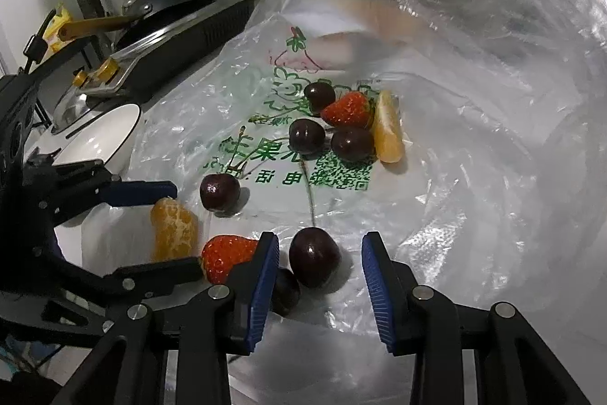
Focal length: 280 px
If the two objects switched spots, which would shift left in the camera's view, the orange wedge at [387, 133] or the strawberry at [223, 253]?
Answer:
the orange wedge
To drag the orange wedge away from the strawberry at [223, 253], should I pull it rightward in the picture?
Answer:
yes
In a depth map where nearer surfaces are rendered brighter, which of the orange wedge or the dark cherry at [314, 257] would appear darker?
Answer:
the orange wedge
Judging sizes from this photo as if everything were the same distance away, would you overestimate or underestimate the size of the dark cherry at [314, 257] relative to the orange wedge?
Answer:
overestimate
If this photo were flipped upside down, would the strawberry at [223, 253] appear above the orange wedge?
Answer:
yes
